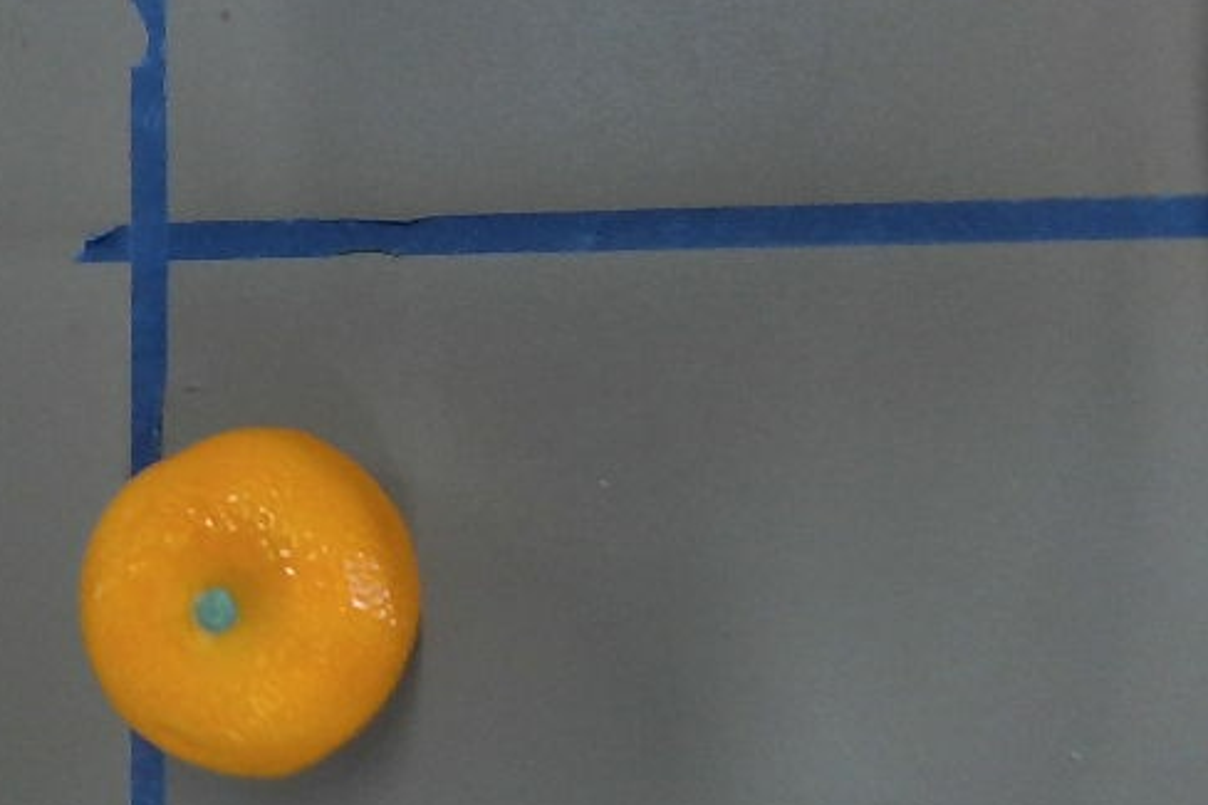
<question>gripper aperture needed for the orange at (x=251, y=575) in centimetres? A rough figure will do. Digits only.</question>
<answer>7</answer>
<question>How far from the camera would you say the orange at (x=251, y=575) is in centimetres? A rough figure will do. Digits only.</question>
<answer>24</answer>
